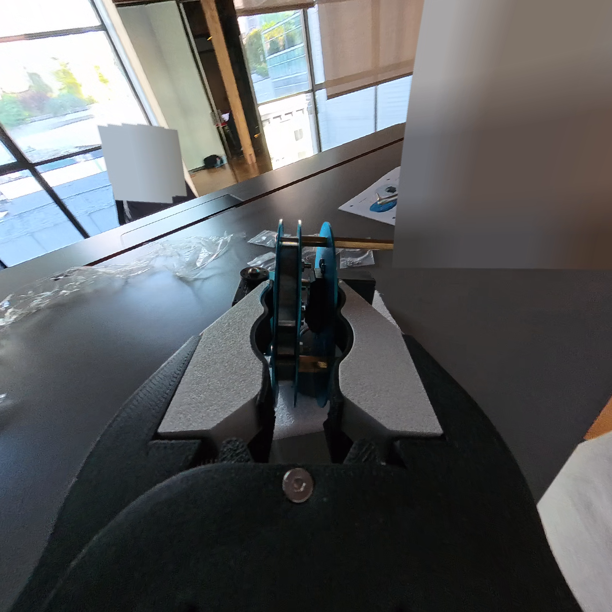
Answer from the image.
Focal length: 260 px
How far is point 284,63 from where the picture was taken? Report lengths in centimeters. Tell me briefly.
Close to 321.1 cm.

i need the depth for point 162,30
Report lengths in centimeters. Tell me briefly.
Roughly 228.4 cm.

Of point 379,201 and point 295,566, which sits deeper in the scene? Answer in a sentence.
Point 379,201 sits farther back.

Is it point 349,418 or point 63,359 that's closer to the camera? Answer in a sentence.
Point 349,418 sits closer.

